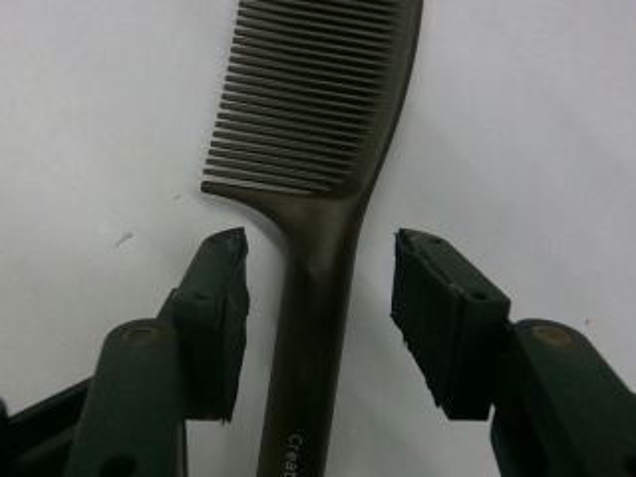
**Question:** I need the actual distance from the surface at (60, 140) to the comb at (317, 150), not the on-screen one.
**Answer:** 0.073 m.

**Question:** what depth is the comb at (317, 150) at
**Answer:** 0.100 m.

**Question:** Tell me the distance from the camera to the surface at (158, 227).
**Answer:** 0.120 m.

**Question:** What is the distance between the surface at (102, 299) and the surface at (227, 148), measured point to point?
**Answer:** 0.056 m.

**Question:** Which is nearer to us in this shot, the surface at (509, 376) or the surface at (10, 370)?
**Answer:** The surface at (509, 376).

